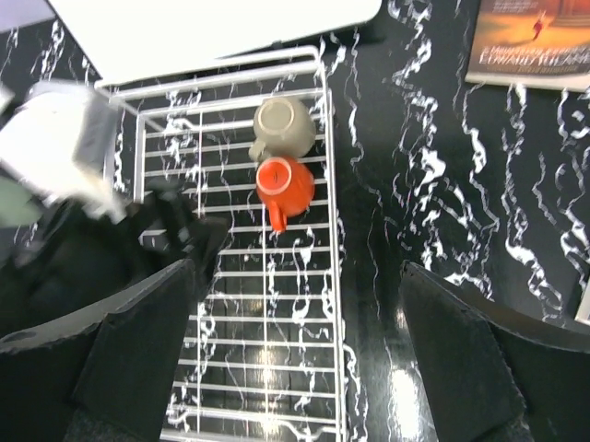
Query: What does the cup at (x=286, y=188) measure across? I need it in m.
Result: Just about 0.062 m.
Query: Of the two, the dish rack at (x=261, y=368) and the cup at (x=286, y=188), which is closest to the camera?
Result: The cup, I think.
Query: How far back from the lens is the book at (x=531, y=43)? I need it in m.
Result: Approximately 0.410 m.
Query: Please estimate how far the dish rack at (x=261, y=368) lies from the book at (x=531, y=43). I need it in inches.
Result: They're about 19.7 in apart.
